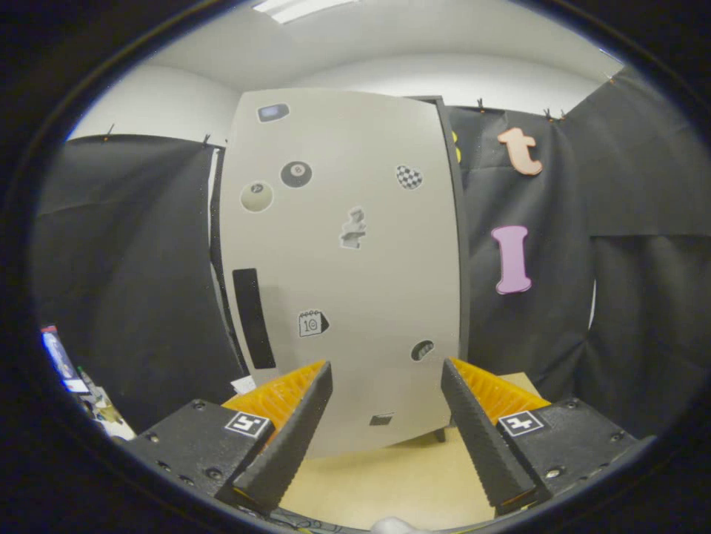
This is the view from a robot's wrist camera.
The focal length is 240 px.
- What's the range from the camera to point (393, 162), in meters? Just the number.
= 0.33
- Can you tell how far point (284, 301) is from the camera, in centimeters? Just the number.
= 30
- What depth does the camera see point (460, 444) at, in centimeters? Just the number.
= 43
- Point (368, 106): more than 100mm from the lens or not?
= yes
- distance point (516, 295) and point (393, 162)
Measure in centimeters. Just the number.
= 87
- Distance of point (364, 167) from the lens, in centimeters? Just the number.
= 32
